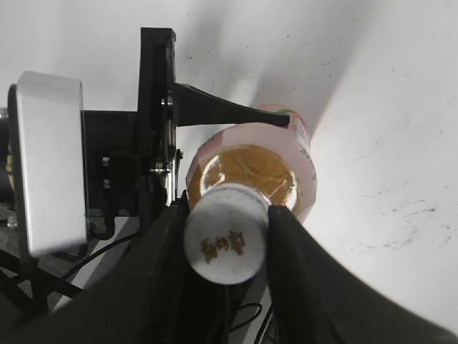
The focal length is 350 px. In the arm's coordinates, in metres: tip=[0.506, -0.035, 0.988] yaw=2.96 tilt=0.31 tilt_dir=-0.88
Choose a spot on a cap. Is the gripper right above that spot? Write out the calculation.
Cap: pixel (225, 240)
Going straight down, the gripper lands at: (227, 232)
Error right in the picture: about 0.001 m
Error up in the picture: about 0.001 m
Picture right, in the arm's axes = (cos(yaw), sin(yaw)) = (cos(2.96), sin(2.96)) = (-0.984, 0.181)
Picture up, in the arm's axes = (-sin(yaw), cos(yaw)) = (-0.181, -0.984)
Move = error right * picture right + error up * picture up = 0.001 * (-0.984, 0.181) + 0.001 * (-0.181, -0.984) = (-0.001, -0.001) m
Target = tip + move = (0.506, -0.035) + (-0.001, -0.001) = (0.505, -0.036) m
Distance to move = sqrt((-0.001)^2 + (-0.001)^2) = 0.001 m
Lined up (within 0.02 m)? 0.001 < 0.02, so yes
